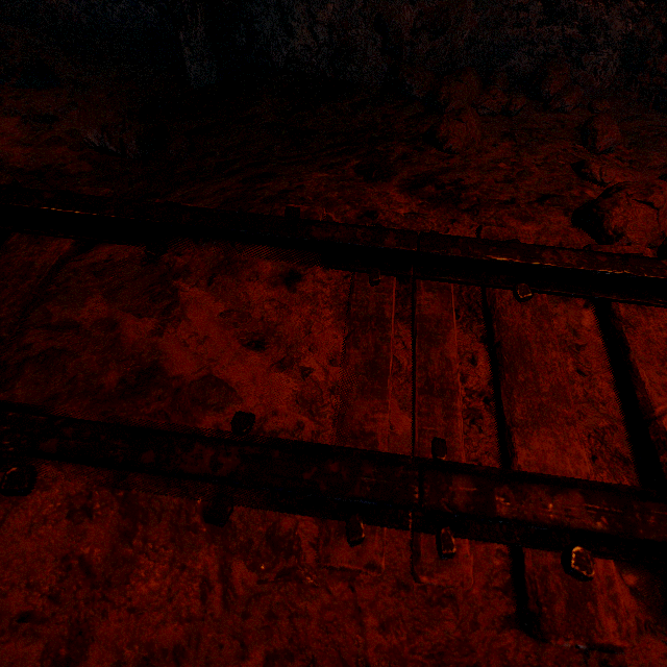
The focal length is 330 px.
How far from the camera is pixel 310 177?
150 centimetres

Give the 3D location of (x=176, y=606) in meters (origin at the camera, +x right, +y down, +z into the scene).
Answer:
(-0.30, 0.52, 0.64)

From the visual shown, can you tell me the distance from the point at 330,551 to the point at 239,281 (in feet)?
2.54

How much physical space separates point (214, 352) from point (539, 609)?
3.04ft

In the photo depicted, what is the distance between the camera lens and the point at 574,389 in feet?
3.23

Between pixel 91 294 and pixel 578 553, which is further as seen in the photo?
pixel 91 294

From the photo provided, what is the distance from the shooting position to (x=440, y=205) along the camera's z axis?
52.8 inches

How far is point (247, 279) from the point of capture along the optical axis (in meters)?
1.05

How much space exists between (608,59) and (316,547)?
3399 millimetres

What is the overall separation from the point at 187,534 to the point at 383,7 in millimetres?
2793

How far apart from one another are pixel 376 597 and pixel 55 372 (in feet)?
3.14

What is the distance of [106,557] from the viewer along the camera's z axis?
67 centimetres

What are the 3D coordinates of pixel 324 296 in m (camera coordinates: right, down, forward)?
(-0.03, -0.12, 1.06)

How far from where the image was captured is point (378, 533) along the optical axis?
73cm

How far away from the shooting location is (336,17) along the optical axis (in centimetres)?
207

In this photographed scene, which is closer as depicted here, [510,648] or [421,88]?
[510,648]

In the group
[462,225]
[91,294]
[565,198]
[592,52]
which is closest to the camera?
[91,294]

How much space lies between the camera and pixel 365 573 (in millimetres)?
697

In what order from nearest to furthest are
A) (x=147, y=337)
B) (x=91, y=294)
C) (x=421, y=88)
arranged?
1. (x=147, y=337)
2. (x=91, y=294)
3. (x=421, y=88)

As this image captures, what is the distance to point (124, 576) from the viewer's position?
2.14 ft

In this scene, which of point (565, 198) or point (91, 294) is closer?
point (91, 294)

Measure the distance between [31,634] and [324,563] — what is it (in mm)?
551

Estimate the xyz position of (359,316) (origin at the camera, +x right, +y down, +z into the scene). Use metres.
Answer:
(0.08, -0.05, 1.02)
